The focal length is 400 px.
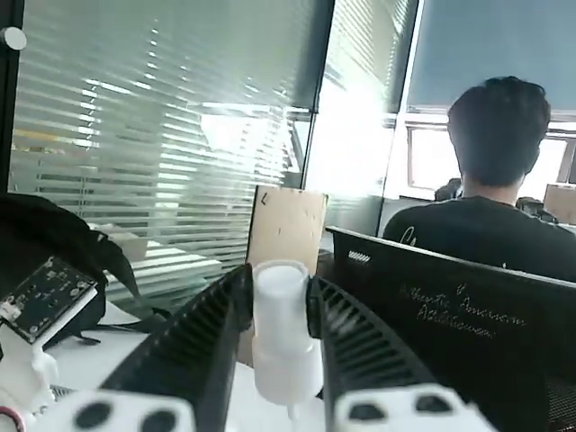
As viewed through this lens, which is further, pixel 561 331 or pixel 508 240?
pixel 508 240

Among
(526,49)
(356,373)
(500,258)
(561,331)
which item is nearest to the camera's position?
(356,373)

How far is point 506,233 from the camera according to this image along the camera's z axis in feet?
2.305

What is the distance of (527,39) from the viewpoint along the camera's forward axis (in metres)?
2.244

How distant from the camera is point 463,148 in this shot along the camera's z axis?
78.6 centimetres

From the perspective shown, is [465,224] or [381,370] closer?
[381,370]

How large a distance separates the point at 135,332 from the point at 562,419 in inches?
24.77

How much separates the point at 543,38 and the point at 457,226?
2.051 m

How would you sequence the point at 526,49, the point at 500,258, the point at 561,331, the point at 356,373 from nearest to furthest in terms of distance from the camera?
the point at 356,373 → the point at 561,331 → the point at 500,258 → the point at 526,49

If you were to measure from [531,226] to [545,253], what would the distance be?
5.4 cm

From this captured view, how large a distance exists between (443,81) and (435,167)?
0.519 meters

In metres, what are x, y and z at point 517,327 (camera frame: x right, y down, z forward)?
(0.284, 0.143, 0.527)

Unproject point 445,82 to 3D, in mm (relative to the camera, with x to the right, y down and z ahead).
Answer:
(892, -809, 2457)

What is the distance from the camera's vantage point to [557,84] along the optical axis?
2164mm

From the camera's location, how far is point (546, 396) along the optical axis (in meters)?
0.518

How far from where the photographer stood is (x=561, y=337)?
500 mm

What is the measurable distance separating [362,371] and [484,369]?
0.556 meters

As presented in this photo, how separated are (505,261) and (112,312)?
689 mm

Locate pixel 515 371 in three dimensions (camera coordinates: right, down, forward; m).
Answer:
(0.286, 0.203, 0.535)

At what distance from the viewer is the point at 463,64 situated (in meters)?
2.407

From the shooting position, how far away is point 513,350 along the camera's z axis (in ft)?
1.749

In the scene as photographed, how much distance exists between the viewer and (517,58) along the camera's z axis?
226.4 cm

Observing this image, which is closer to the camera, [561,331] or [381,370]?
[381,370]
